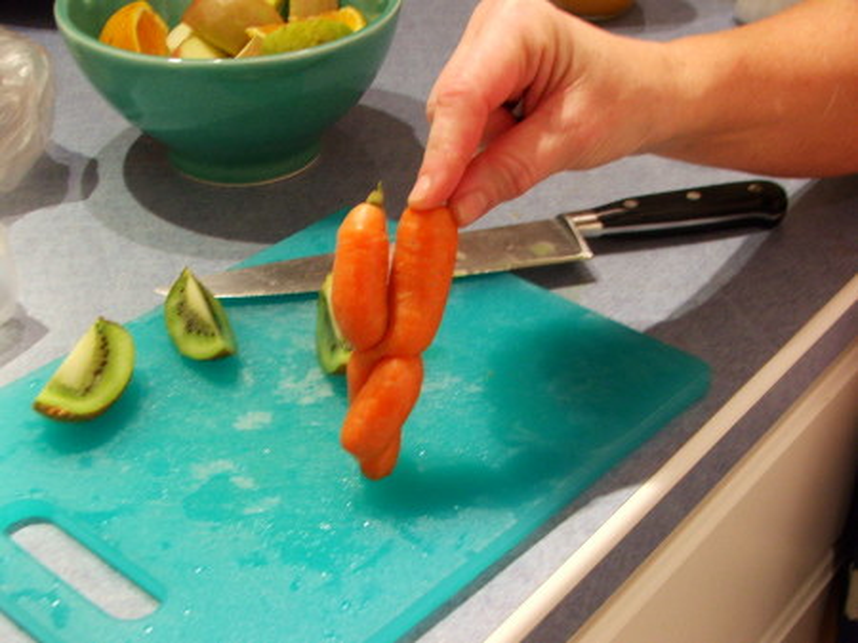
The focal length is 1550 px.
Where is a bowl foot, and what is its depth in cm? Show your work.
Location: (245, 168)
Opposite edges: (178, 170), (315, 161)
Size in pixels = sqrt((315 - 178)**2 + (170 - 161)**2) = 137 px
Actual size ~ 7.7 cm
Distance = focal length * actual size / size in pixels = 1550 * 7.7 / 137 = 87.1 cm
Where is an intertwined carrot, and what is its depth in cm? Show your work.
Location: (401, 334)
Opposite edges: (365, 474), (420, 212)
Size in pixels = sqrt((420 - 365)**2 + (474 - 212)**2) = 268 px
Actual size ~ 11.4 cm
Distance = focal length * actual size / size in pixels = 1550 * 11.4 / 268 = 65.9 cm
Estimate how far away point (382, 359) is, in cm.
67.0
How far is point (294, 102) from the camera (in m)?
0.807
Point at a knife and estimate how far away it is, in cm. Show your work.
Location: (540, 239)
Opposite edges: (157, 290), (786, 199)
Size in pixels = sqrt((786 - 157)**2 + (290 - 199)**2) = 636 px
Actual size ~ 33.0 cm
Distance = focal length * actual size / size in pixels = 1550 * 33.0 / 636 = 80.4 cm
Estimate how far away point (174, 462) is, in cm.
69.5
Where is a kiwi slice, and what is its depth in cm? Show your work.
Location: (90, 374)
Opposite edges: (52, 416), (126, 331)
Size in pixels = sqrt((126 - 52)**2 + (416 - 331)**2) = 113 px
Actual size ~ 5.2 cm
Distance = focal length * actual size / size in pixels = 1550 * 5.2 / 113 = 71.3 cm
